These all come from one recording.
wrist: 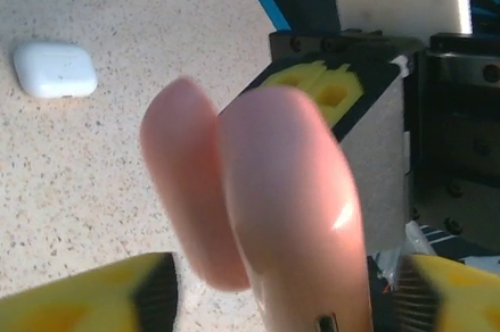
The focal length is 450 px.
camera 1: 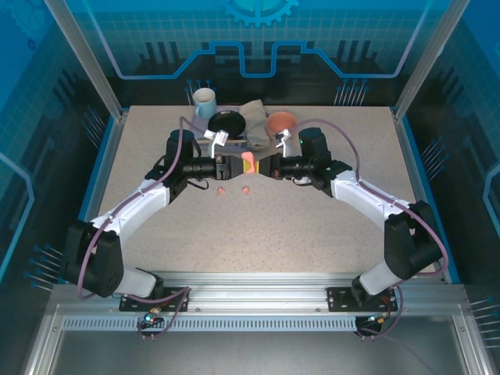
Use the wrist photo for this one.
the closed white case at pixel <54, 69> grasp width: 2.3 inches
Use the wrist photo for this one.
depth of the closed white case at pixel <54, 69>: 12.9 inches
